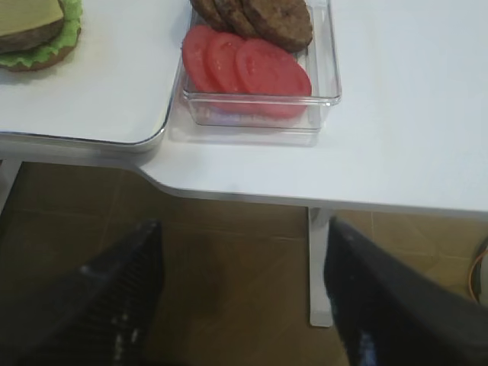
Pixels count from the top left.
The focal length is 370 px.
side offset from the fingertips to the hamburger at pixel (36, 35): Left by 19 cm.
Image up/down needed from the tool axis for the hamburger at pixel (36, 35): Up.
